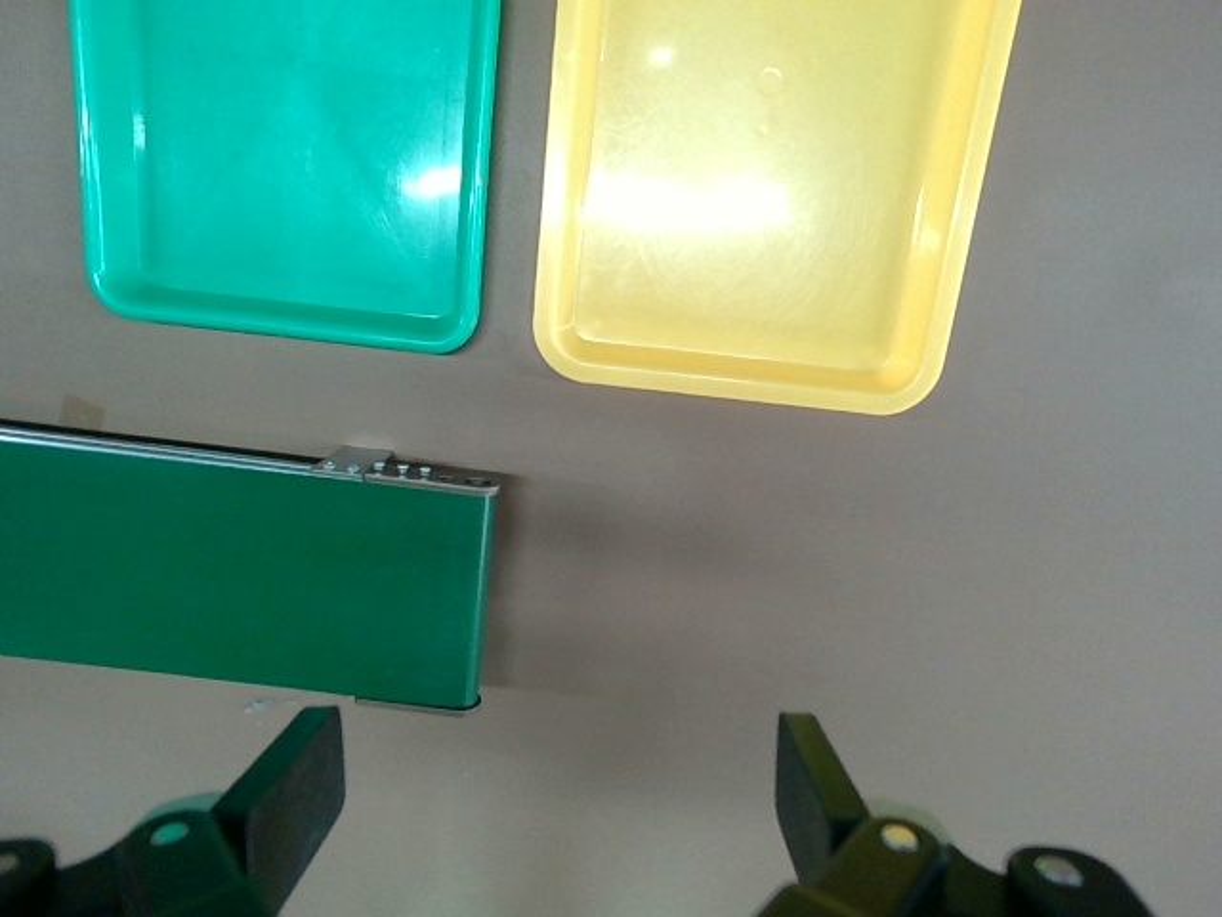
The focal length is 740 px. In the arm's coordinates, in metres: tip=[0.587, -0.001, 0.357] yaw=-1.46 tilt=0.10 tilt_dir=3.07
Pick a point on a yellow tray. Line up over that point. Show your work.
Yellow tray: at (764, 190)
Where the gripper would land: (604, 436)
Gap right in the image ≈ 0.106 m
Gap up in the image ≈ 0.161 m
Image right, in the arm's axes = (cos(yaw), sin(yaw)) = (cos(-1.46), sin(-1.46)) = (0.111, -0.994)
Image up, in the arm's axes = (-sin(yaw), cos(yaw)) = (0.994, 0.111)
Move = gap right * image right + gap up * image up = 0.106 * (0.111, -0.994) + 0.161 * (0.994, 0.111) = (0.172, -0.087) m
Target = tip + move = (0.587, -0.001) + (0.172, -0.087) = (0.759, -0.088) m
Distance to move = sqrt(0.172^2 + (-0.087)^2) = 0.193 m
Lined up already (within 0.02 m)? 0.193 >= 0.02, so no
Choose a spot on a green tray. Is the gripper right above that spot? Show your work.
Green tray: at (289, 172)
Where the gripper would land: (604, 436)
Gap right in the image ≈ -0.201 m
Gap up in the image ≈ 0.178 m
Image right, in the arm's axes = (cos(yaw), sin(yaw)) = (cos(-1.46), sin(-1.46)) = (0.111, -0.994)
Image up, in the arm's axes = (-sin(yaw), cos(yaw)) = (0.994, 0.111)
Move = gap right * image right + gap up * image up = -0.201 * (0.111, -0.994) + 0.178 * (0.994, 0.111) = (0.155, 0.220) m
Target = tip + move = (0.587, -0.001) + (0.155, 0.220) = (0.742, 0.219) m
Distance to move = sqrt(0.155^2 + 0.220^2) = 0.269 m
Lined up (within 0.02 m)? 0.269 >= 0.02, so no
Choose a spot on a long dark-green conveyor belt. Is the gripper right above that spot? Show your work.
Long dark-green conveyor belt: at (212, 566)
Where the gripper would land: (604, 436)
Gap right in the image ≈ -0.249 m
Gap up in the image ≈ -0.068 m
Image right, in the arm's axes = (cos(yaw), sin(yaw)) = (cos(-1.46), sin(-1.46)) = (0.111, -0.994)
Image up, in the arm's axes = (-sin(yaw), cos(yaw)) = (0.994, 0.111)
Move = gap right * image right + gap up * image up = -0.249 * (0.111, -0.994) + (-0.068) * (0.994, 0.111) = (-0.095, 0.240) m
Target = tip + move = (0.587, -0.001) + (-0.095, 0.240) = (0.492, 0.239) m
Distance to move = sqrt((-0.095)^2 + 0.240^2) = 0.258 m
Lined up (within 0.02 m)? 0.258 >= 0.02, so no
